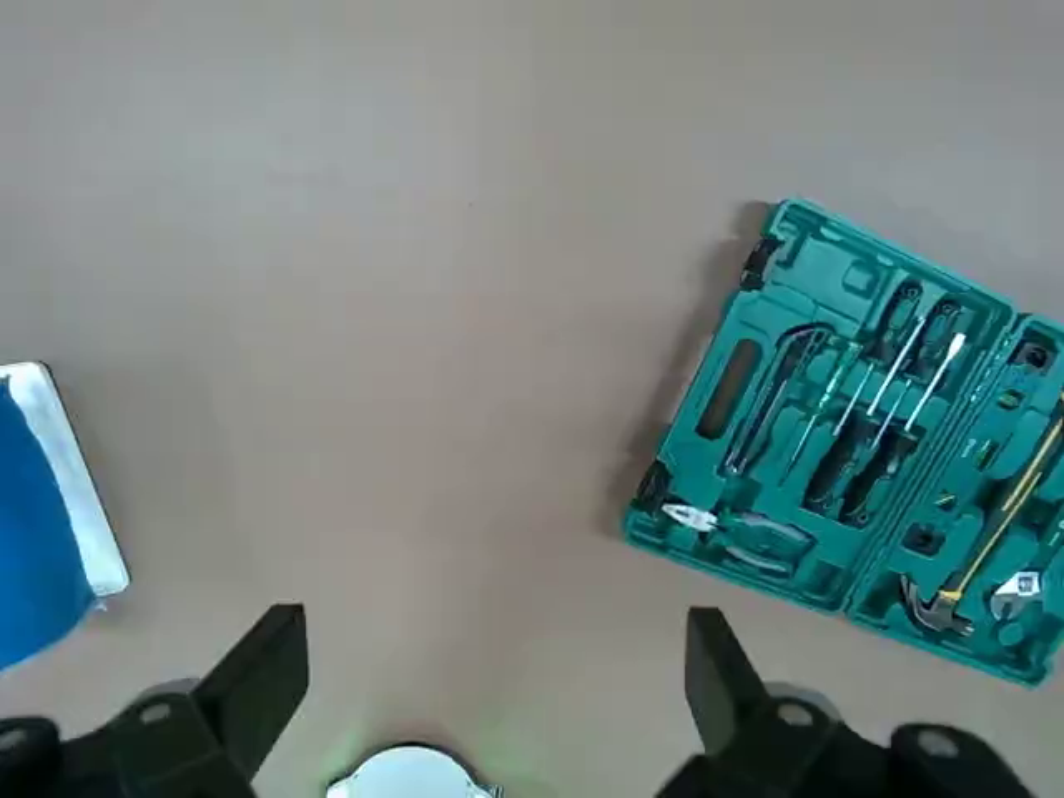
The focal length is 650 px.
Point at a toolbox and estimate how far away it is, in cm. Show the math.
Pixel: (858, 466)
Edge pixels: (830, 610), (954, 275)
Size in the image = √((954 − 830)² + (610 − 275)²) = 357 px
Physical size ≈ 35.6 cm
Distance from the camera = focal length × physical size / size in the image = 650 × 35.6 / 357 = 64.8 cm
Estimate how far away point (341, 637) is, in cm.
68.7
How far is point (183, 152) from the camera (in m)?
0.553
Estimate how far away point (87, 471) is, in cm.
62.2
